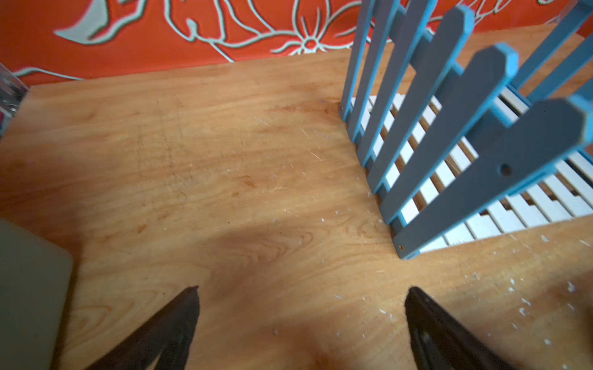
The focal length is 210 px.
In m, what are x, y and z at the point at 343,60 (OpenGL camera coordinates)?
(0.083, 0.209, -0.392)

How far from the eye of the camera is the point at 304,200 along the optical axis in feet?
0.775

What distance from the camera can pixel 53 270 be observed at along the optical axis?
0.164 meters

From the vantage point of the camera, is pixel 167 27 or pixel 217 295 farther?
pixel 167 27

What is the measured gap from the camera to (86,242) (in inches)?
7.91

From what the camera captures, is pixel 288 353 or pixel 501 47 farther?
pixel 288 353

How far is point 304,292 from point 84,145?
315mm

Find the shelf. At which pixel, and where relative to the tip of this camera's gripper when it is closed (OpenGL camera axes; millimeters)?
(442, 137), offset (88, 74, -34)

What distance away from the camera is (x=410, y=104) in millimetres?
155

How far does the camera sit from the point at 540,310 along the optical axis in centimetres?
19.0

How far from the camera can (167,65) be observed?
36.7 cm

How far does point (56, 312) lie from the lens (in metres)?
0.161

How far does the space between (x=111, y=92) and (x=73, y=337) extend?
0.997 feet

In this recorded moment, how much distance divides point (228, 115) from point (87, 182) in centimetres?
17.7

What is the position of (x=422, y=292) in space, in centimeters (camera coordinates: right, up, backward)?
(5.1, -4.4, -8.7)

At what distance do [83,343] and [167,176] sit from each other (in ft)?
0.489

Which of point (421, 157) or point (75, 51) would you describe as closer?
point (421, 157)

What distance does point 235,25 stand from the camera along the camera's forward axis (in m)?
0.352
